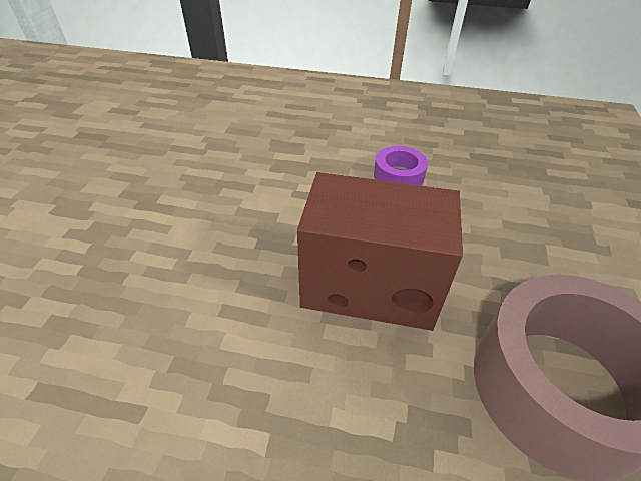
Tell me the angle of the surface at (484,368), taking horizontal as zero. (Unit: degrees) About 90°.
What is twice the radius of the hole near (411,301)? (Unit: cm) About 3 centimeters.
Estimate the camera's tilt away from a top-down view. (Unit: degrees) About 44°.
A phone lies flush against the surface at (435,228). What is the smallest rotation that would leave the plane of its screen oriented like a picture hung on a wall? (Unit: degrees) About 90°.
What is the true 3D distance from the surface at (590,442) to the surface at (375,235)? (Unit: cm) About 14 centimeters.
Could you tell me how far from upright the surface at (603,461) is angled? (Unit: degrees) About 0°.
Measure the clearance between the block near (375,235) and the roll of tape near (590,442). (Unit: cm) About 3 centimeters.
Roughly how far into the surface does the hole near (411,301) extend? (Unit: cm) About 1 centimeter.
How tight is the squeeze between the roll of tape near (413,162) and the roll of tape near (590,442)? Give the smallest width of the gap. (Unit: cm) About 15 centimeters.
